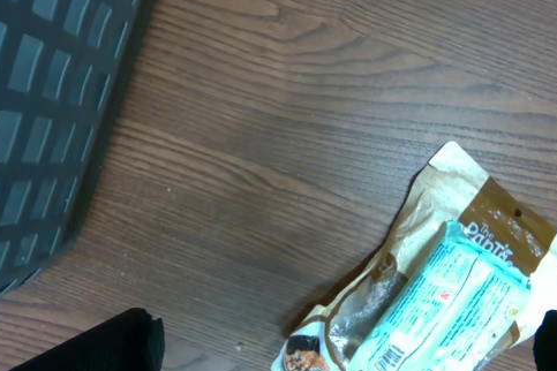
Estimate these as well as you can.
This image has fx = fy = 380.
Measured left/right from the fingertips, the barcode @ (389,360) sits 3.7cm to the right.
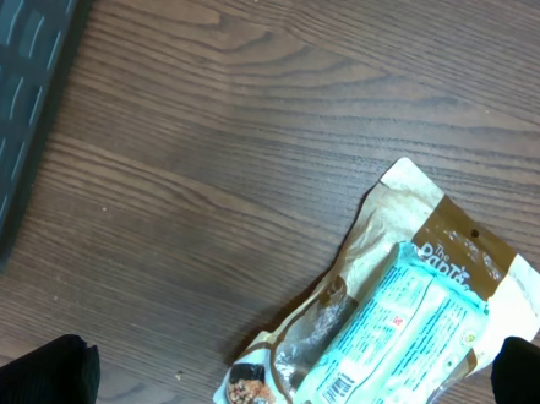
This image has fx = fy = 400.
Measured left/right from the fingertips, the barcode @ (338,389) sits 3.7cm to the right.
